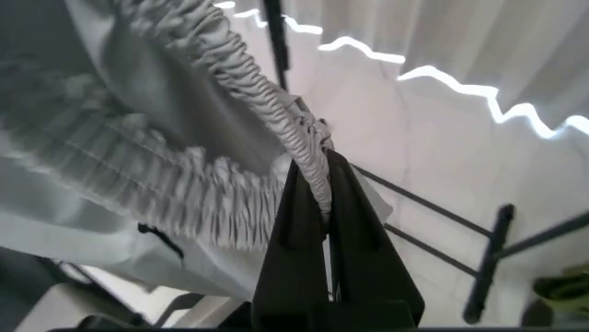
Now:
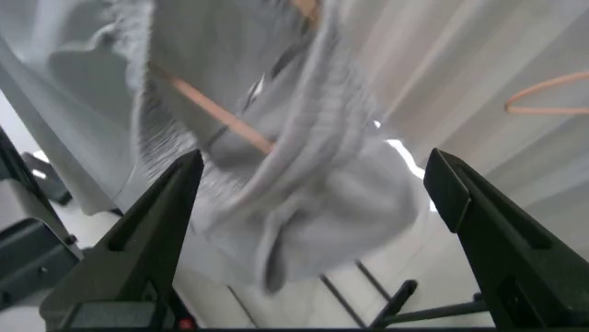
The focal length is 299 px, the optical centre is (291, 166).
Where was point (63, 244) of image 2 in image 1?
[133, 331]
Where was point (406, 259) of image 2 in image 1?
[489, 186]
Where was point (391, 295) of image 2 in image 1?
[489, 229]
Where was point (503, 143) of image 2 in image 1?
[556, 13]
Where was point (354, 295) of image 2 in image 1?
[449, 244]
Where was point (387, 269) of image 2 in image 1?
[473, 204]
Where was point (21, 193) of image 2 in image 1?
[74, 297]
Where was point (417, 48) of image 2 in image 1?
out of view
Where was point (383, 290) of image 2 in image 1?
[477, 227]
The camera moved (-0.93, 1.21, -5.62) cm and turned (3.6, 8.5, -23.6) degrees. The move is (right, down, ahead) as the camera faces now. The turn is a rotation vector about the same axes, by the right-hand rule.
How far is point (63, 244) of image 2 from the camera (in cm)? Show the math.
In image 1: (133, 331)
Lens distortion: small
With the camera's turn undone = (133, 331) rotated by (-3.6, -8.5, 23.6) degrees = (-3, 277)
Shift in x = -3 − 63 = -66 px
Pixels from centre = -3 − 291 = -294 px
Depth = (focal length × move right − pixels from centre × move ahead) / shift = (299 × (-0.93) − (-294) × (-5.62)) / (-66) = (-278.07 − 1652.28) / (-66) = -1930.35 / (-66) = 29.2 cm
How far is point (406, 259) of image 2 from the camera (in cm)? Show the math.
In image 1: (489, 186)
Lens distortion: small
With the camera's turn undone = (489, 186) rotated by (-3.6, -8.5, 23.6) degrees = (408, 267)
Shift in y = 267 − 259 = 8 px, too small to triangulate
Estimated depth ≈ 116.6 cm
